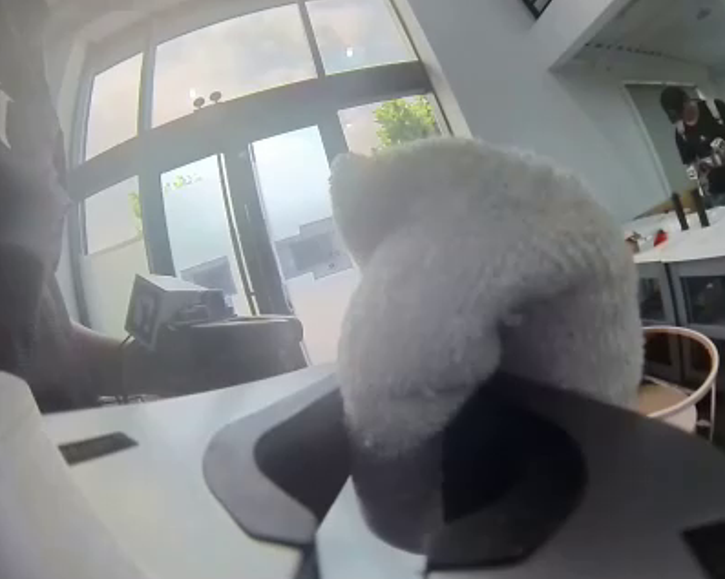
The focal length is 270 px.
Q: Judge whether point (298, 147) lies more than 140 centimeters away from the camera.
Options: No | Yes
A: Yes
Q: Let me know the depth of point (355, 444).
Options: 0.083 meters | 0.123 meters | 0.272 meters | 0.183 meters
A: 0.083 meters
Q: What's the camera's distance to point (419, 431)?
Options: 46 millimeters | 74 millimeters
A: 74 millimeters
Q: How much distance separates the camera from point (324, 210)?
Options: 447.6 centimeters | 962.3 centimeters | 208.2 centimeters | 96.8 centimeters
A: 208.2 centimeters
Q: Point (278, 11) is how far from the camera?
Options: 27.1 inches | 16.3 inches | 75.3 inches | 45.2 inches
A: 75.3 inches
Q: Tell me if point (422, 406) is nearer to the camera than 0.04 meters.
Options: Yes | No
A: No
